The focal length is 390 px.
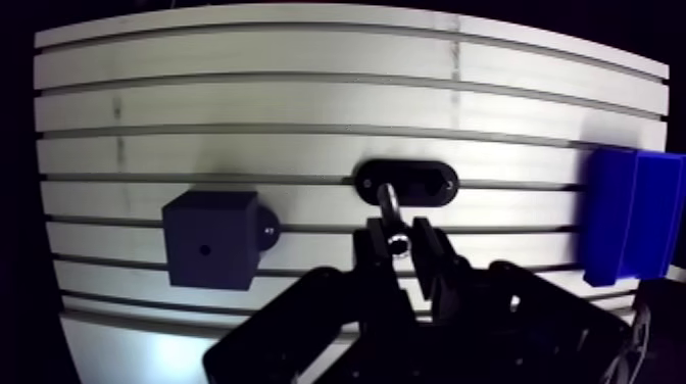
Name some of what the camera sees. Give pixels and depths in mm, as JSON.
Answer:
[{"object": "silver bolt", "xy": [390, 208], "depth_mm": 190}, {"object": "bin", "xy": [628, 220], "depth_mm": 324}, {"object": "black oval holder", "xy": [407, 182], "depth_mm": 369}, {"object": "slotted table", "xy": [306, 103], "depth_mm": 366}, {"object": "dark blue block", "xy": [208, 240], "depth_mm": 322}]

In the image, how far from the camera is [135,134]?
0.368 meters

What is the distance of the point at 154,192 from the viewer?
1.254ft

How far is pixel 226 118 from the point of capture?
0.367 metres

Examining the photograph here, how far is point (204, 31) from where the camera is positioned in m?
0.351

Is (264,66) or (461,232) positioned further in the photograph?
(461,232)

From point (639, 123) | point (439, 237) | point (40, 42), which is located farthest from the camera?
point (639, 123)

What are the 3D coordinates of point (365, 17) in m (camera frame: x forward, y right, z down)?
(0.347, 0.036, -0.171)

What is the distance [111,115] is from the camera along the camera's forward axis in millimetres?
362

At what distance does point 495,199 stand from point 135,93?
1.292 feet

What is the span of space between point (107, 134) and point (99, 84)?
5.6cm

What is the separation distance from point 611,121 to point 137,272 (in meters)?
0.585

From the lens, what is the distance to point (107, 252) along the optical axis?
397 mm

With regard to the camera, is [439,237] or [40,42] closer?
[439,237]

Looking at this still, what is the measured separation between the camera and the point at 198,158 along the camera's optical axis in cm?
37.5

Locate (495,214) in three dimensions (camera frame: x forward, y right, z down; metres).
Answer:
(0.397, 0.181, 0.020)

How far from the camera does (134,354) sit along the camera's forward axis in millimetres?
416

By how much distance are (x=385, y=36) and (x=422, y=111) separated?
0.082m
